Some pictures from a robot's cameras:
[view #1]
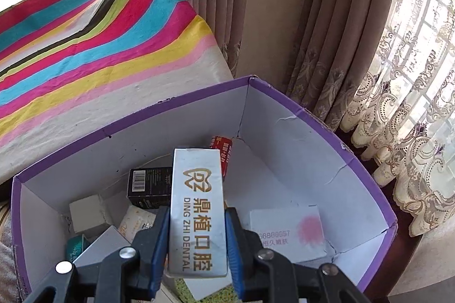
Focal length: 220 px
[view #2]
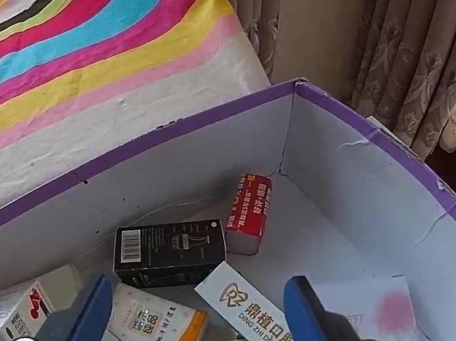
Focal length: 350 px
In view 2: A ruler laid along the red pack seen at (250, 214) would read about 6.7 cm.
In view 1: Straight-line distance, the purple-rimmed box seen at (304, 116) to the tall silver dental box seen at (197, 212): 17.4 cm.
